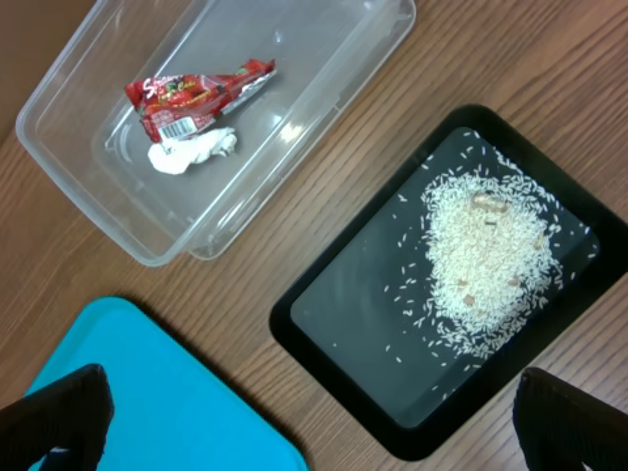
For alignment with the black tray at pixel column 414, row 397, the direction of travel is right.
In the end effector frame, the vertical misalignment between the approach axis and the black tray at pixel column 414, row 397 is 24 centimeters down.
